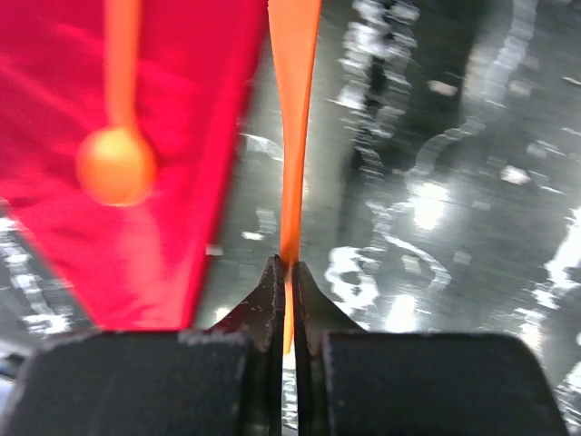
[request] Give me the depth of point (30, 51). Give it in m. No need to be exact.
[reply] 0.20 meters
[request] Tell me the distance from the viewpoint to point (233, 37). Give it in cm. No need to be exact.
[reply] 15 centimeters
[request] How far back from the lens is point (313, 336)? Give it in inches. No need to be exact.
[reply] 3 inches
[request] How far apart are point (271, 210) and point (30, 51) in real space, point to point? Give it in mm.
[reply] 161 millimeters
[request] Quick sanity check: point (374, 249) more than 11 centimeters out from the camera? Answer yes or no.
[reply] yes
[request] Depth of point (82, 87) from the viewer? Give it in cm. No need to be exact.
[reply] 20 centimeters
